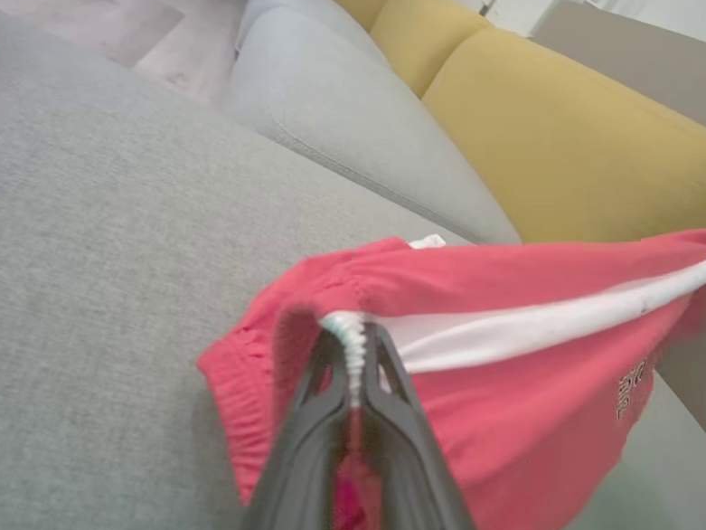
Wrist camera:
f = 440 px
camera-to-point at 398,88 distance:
1273 mm
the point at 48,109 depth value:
256 mm
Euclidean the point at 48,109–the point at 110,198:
82 mm
